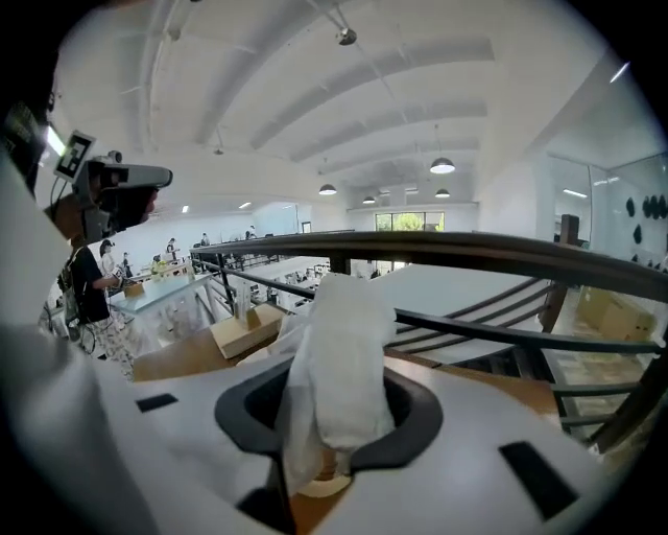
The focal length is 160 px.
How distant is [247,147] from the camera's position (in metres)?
3.343

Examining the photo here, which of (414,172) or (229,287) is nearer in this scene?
(229,287)

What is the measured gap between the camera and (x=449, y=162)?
227.1cm

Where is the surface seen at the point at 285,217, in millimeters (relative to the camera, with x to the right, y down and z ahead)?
(-2064, -2155, 6151)

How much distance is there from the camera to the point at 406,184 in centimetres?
520.6

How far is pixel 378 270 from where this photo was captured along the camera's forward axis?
27.127 ft

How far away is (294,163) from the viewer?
4.516m

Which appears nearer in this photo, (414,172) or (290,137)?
(290,137)

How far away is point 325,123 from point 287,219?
12.822 feet

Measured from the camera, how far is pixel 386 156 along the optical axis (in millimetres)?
4107

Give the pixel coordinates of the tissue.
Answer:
(340, 366)

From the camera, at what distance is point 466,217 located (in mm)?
5043

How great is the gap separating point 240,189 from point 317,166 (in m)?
2.712

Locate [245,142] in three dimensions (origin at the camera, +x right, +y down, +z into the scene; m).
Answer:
(-2.330, -3.313, 3.099)

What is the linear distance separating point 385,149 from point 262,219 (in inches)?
220.96

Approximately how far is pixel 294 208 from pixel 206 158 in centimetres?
358.4

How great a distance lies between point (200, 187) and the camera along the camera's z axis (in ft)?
10.283

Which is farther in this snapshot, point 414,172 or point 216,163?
point 414,172
